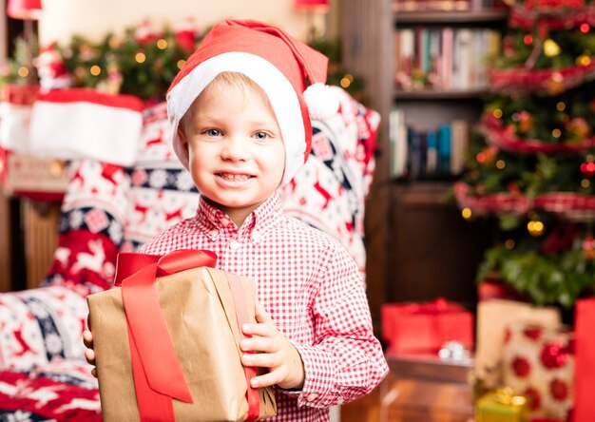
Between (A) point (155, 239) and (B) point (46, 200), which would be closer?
(A) point (155, 239)

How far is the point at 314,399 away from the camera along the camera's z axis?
103cm

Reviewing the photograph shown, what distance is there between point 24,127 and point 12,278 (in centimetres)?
129

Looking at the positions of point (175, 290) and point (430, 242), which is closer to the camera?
point (175, 290)

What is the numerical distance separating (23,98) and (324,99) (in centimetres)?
273

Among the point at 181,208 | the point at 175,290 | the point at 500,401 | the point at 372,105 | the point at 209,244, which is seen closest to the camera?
the point at 175,290

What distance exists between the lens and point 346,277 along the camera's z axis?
1.13m

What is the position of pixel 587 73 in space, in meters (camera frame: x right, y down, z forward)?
(1.09, -0.52, 2.98)

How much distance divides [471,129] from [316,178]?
2163mm

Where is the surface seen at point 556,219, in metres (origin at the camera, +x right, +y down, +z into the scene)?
(1.06, 0.03, 3.26)

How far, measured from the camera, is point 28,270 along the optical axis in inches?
171

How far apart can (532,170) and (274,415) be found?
8.35 feet

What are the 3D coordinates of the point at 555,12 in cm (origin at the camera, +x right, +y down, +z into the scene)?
(100, -77, 308)

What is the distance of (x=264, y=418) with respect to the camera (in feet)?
3.44

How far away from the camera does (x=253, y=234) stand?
111cm

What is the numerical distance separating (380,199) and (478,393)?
1.07 meters

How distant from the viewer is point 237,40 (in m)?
1.08

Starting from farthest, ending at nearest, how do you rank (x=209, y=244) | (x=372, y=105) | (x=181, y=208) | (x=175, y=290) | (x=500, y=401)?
(x=372, y=105)
(x=500, y=401)
(x=181, y=208)
(x=209, y=244)
(x=175, y=290)

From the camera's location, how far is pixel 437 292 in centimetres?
394

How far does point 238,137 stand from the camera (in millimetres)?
1038

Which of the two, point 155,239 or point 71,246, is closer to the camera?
point 155,239

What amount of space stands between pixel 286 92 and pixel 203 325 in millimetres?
353

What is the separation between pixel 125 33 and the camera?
3656 millimetres
